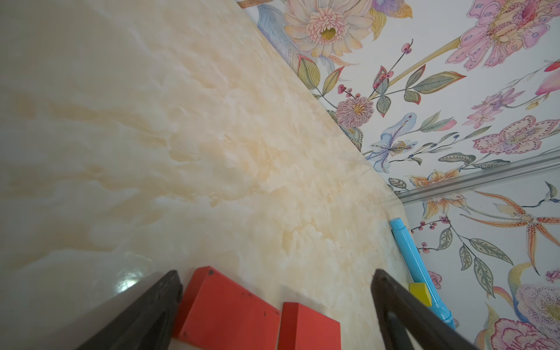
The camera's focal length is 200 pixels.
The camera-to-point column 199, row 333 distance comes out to 9 cm.
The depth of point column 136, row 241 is 9 cm.
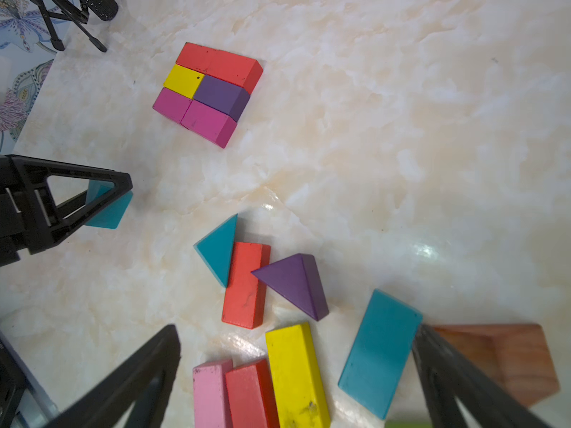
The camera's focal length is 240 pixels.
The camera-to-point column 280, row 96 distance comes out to 23 cm.
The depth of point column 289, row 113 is 23 cm.
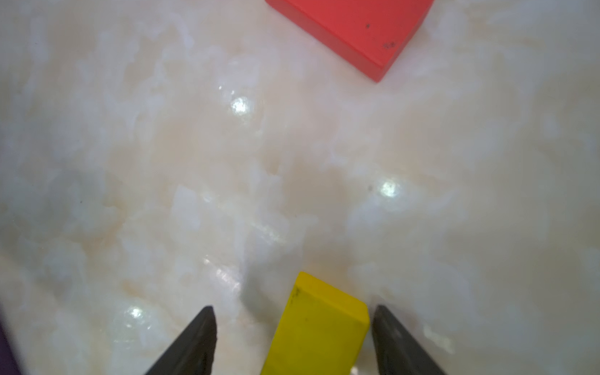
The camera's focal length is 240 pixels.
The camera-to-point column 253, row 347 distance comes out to 11 cm.
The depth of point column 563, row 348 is 9 cm.
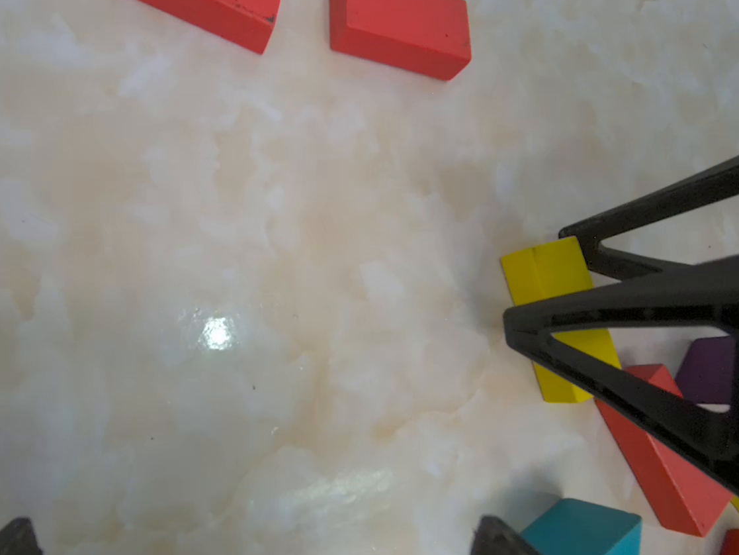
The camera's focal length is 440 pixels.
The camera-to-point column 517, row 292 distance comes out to 20 cm.
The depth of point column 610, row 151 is 27 cm.
